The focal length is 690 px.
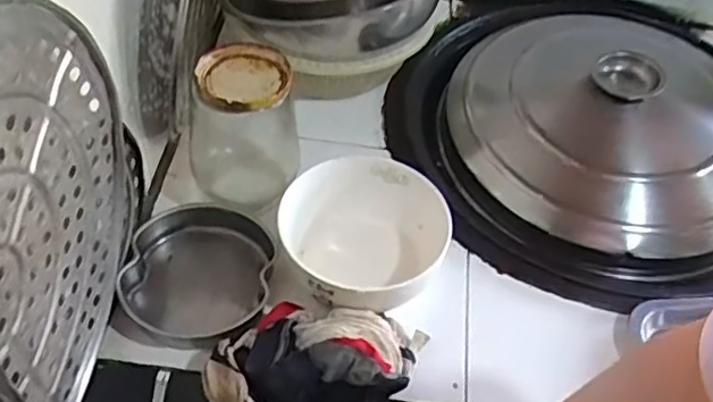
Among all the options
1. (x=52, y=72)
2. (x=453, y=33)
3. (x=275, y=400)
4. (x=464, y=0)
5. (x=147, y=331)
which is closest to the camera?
(x=52, y=72)

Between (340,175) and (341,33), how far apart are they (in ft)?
0.579

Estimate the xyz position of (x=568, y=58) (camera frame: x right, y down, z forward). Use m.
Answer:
(0.276, -0.186, 0.895)

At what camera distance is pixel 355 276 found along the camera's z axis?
669 millimetres

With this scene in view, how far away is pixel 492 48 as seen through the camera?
2.882 ft

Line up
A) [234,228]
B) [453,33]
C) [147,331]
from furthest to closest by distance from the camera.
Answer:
[453,33] → [234,228] → [147,331]

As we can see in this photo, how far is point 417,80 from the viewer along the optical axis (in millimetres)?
869

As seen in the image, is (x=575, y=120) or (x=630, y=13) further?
(x=630, y=13)

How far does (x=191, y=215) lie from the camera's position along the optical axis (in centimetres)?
66.6

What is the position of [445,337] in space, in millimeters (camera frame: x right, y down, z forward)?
(81, 125, 625)

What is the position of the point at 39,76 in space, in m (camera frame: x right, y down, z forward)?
(-0.184, -0.072, 0.398)

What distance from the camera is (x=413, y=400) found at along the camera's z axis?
0.568 m

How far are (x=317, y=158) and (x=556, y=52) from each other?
0.348m

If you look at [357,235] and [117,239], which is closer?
[117,239]

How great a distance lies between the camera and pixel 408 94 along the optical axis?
866 millimetres

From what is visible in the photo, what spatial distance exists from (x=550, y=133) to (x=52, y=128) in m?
0.508

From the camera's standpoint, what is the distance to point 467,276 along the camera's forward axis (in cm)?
67.0

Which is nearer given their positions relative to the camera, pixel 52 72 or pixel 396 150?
pixel 52 72

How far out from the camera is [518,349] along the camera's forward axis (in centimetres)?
63.4

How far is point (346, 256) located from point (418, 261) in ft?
0.252

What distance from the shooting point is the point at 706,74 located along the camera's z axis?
0.896 m

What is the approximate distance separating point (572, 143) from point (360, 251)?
25.8 cm

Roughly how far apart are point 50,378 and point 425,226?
0.363 m
